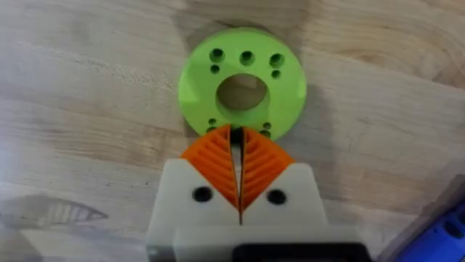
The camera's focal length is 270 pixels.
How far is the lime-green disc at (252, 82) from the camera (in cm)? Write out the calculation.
Physical size ~ 8.5 cm
Edges: (180, 78), (306, 86)
Size in pixels = sqrt((306 - 180)**2 + (86 - 78)**2) = 126 px
Depth = focal length * physical size / size in pixels = 270 * 8.5 / 126 = 18.2 cm
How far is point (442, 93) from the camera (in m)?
0.211
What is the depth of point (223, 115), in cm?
19.3
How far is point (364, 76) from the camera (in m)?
0.201
